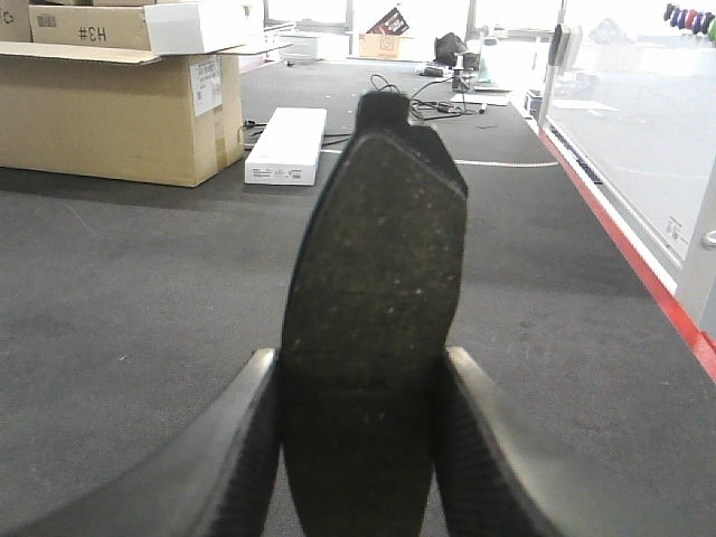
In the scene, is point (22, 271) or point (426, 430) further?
point (22, 271)

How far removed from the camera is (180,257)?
2.623 ft

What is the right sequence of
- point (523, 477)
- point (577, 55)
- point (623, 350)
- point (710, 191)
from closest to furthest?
point (523, 477), point (623, 350), point (710, 191), point (577, 55)

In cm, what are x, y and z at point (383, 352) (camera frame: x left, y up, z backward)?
(-0.6, -2.1, -11.5)

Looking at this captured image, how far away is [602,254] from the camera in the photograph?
34.09 inches

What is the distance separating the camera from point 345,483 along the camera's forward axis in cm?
12.2

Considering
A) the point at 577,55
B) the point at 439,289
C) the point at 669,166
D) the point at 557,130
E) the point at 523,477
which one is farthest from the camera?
the point at 557,130

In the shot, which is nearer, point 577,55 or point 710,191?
point 710,191

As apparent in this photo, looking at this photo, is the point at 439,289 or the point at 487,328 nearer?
the point at 439,289

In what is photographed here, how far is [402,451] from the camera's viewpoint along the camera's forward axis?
12.0 cm

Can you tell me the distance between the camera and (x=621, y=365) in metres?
0.60

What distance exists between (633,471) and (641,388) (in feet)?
0.41

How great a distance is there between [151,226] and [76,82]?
351mm

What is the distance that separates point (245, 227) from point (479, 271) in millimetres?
384

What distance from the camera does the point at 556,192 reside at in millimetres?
1135

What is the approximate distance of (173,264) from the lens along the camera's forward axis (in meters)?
0.78

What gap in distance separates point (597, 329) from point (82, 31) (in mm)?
1001

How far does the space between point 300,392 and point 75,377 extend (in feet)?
1.69

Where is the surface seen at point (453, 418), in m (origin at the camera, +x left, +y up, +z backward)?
(-0.018, -0.032, -0.106)

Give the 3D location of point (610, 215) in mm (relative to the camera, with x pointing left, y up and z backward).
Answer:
(-469, 66, -1029)

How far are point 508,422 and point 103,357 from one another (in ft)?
1.87

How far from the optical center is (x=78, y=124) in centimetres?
106.5

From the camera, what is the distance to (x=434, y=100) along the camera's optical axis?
216.9cm
